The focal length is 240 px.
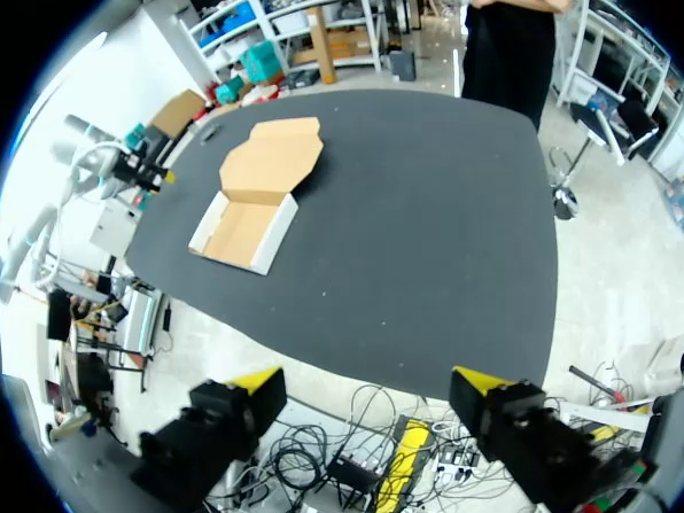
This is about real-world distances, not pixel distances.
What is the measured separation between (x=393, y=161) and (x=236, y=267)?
356 mm

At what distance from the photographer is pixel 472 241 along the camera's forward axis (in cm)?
32.9

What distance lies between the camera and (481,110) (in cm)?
45.2

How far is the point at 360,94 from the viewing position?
572 millimetres

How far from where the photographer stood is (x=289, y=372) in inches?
41.21

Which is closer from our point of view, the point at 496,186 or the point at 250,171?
the point at 496,186

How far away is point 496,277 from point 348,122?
0.470 metres

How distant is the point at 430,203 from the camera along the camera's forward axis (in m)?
0.373

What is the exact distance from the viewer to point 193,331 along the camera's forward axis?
132.8cm

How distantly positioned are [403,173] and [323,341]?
1.041ft

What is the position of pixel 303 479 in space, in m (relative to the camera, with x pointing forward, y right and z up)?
(0.720, -0.208, -0.981)

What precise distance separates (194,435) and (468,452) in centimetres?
113.6

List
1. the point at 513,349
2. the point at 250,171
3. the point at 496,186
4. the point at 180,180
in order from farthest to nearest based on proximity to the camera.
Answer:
the point at 180,180 > the point at 250,171 > the point at 496,186 > the point at 513,349

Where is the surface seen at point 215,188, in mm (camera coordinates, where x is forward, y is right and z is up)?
(552, -334, 182)

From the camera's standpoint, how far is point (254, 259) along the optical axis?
0.366 meters

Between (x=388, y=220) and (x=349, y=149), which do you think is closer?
(x=388, y=220)

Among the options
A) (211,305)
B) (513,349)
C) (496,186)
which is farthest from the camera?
(211,305)

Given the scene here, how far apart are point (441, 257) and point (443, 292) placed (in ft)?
0.173

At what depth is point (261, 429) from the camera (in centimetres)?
7.4

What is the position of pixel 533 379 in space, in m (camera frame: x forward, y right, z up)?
(0.224, 0.267, -0.168)

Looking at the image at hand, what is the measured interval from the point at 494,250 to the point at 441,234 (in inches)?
3.47

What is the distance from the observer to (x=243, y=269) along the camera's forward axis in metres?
0.417
